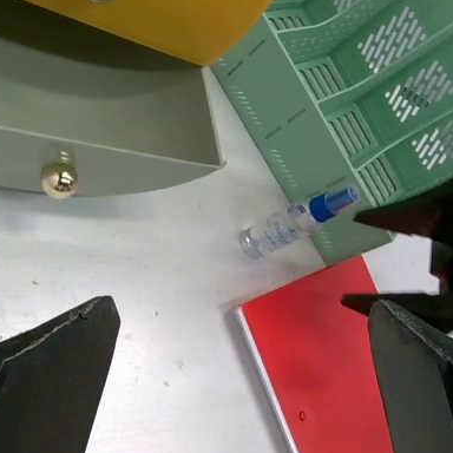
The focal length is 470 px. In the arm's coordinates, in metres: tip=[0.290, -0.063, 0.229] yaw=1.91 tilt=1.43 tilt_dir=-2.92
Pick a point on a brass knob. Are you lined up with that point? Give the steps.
Brass knob: pixel (58, 176)
Going straight down, the gripper lands at: (30, 403)
Error right in the picture ≈ -0.033 m (measured parallel to the ground, though from here the point appears right of the landing spot)
Error up in the picture ≈ 0.122 m
Picture right, in the arm's axes = (cos(yaw), sin(yaw)) = (cos(1.91), sin(1.91)) = (-0.333, 0.943)
Picture up, in the arm's axes = (-sin(yaw), cos(yaw)) = (-0.943, -0.333)
Move = error right * picture right + error up * picture up = -0.033 * (-0.333, 0.943) + 0.122 * (-0.943, -0.333) = (-0.104, -0.072) m
Target = tip + move = (0.290, -0.063) + (-0.104, -0.072) = (0.186, -0.135) m
Distance to move = sqrt((-0.104)^2 + (-0.072)^2) = 0.126 m
Lined up (within 0.02 m)? 0.126 >= 0.02, so no
